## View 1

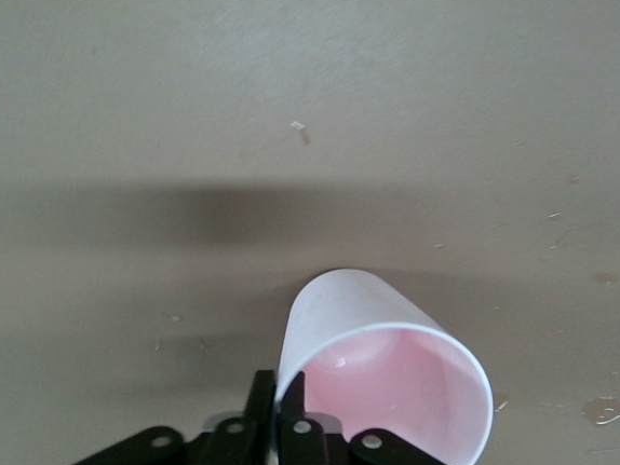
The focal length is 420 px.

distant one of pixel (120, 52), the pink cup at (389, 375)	pink cup at (389, 375)
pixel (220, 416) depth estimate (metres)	0.22
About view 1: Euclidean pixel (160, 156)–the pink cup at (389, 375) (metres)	0.15
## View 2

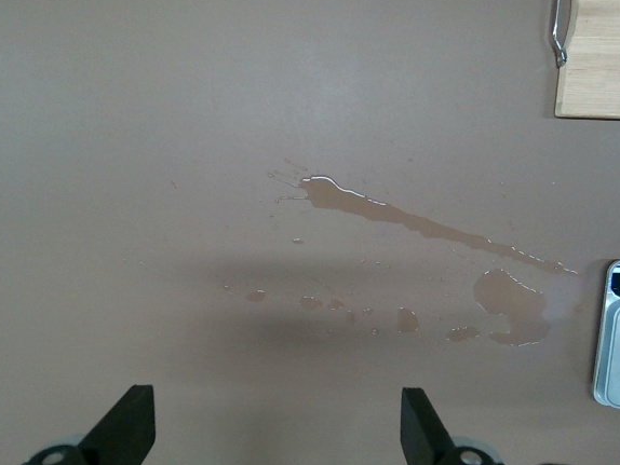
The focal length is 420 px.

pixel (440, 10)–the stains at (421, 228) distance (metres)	0.27
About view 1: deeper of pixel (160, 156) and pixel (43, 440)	pixel (43, 440)
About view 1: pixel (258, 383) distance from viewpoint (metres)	0.15
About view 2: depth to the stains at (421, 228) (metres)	0.55
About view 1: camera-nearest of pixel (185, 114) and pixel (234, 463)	pixel (234, 463)
